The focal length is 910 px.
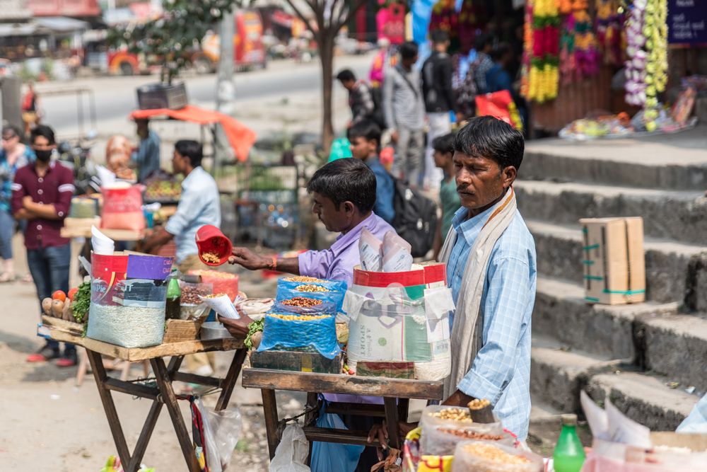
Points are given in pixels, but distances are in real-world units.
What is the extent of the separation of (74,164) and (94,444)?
7.73 meters

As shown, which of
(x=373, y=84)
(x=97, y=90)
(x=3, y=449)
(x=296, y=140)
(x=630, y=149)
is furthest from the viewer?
(x=97, y=90)

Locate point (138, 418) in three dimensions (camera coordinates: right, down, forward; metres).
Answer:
(-1.44, 1.23, 6.13)

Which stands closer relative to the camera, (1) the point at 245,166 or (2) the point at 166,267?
(2) the point at 166,267

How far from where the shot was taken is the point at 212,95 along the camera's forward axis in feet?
81.6

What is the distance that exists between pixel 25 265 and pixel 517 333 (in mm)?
9392

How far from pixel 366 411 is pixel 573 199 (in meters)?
4.27

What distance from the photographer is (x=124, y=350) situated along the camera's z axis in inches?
141

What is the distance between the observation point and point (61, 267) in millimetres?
7172

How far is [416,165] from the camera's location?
10961 mm

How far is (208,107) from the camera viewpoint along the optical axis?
71.7ft

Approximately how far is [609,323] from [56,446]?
3611mm

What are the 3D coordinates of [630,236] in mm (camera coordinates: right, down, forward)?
(1831, 5, 6020)

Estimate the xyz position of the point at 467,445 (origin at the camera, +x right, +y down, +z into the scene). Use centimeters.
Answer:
(31, 56, 246)

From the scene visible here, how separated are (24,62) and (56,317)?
30.8 metres

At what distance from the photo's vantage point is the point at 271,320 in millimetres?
3123

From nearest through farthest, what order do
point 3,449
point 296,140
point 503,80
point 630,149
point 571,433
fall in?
point 571,433
point 3,449
point 630,149
point 503,80
point 296,140

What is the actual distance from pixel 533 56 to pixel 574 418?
25.3 feet

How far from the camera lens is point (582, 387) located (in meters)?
5.79

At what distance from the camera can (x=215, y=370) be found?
708 cm

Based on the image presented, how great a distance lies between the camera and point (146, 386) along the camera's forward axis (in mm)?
4234

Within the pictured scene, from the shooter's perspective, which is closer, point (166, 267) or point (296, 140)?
point (166, 267)

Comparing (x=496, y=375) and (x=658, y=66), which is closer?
(x=496, y=375)
